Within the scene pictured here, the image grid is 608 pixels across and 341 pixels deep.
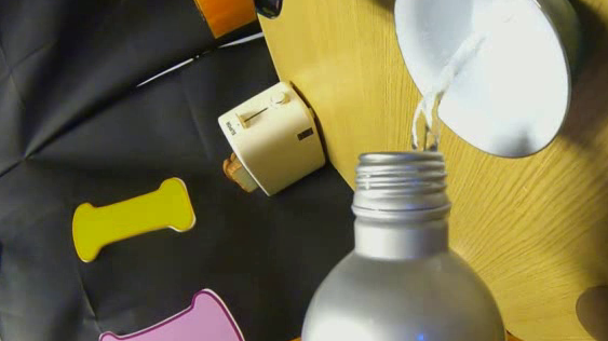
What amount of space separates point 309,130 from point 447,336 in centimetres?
59.2

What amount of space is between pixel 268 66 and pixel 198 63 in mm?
153

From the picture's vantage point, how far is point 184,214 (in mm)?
637

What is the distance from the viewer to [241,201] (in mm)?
666

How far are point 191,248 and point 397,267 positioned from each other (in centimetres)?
60.2

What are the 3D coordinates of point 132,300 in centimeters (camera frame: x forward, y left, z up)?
(56.2, 34.8, -26.4)

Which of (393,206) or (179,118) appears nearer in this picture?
(393,206)

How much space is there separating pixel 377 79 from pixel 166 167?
1.587ft

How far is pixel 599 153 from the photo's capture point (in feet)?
0.37

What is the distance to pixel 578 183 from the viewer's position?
0.14m

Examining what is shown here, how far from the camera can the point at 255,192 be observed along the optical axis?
682 mm

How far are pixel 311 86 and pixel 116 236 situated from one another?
1.603 feet

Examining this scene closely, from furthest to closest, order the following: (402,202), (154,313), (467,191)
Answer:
(154,313) → (467,191) → (402,202)

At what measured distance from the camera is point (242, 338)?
1.638 feet

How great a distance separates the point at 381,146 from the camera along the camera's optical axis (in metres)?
0.41

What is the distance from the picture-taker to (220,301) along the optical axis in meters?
0.56

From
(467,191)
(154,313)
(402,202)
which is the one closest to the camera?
(402,202)

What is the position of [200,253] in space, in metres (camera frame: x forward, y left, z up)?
(0.619, 0.203, -0.169)

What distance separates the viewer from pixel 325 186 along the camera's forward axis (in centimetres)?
71.3

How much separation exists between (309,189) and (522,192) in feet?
1.75

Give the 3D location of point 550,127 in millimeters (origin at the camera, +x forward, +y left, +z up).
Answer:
(78, -68, 15)

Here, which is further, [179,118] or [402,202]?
[179,118]
